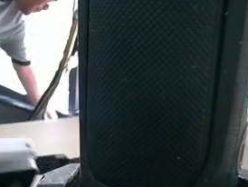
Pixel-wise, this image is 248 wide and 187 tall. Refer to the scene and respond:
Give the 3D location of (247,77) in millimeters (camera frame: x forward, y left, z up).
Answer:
(67, -23, 3)

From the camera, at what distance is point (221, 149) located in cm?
6.6

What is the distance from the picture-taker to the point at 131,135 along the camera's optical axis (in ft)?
0.215

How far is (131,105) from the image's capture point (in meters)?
0.065

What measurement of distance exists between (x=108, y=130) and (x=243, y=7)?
3.2 cm

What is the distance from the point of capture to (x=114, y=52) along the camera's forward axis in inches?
2.55

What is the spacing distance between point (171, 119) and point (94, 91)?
0.051ft

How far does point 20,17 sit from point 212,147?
122.9cm

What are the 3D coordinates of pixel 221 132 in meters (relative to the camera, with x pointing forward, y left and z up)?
(0.065, -0.018, -0.007)

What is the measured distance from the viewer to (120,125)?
6.6cm

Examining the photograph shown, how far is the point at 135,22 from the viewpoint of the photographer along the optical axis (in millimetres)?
63

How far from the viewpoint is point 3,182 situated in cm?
22.8

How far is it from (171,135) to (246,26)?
23 millimetres

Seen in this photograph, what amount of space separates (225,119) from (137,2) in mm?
26

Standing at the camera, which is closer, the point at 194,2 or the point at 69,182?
the point at 194,2

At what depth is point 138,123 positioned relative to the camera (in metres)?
0.065

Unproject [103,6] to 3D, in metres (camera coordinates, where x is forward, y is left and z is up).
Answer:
(0.065, 0.004, 0.015)

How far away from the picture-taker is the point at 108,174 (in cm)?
6.9
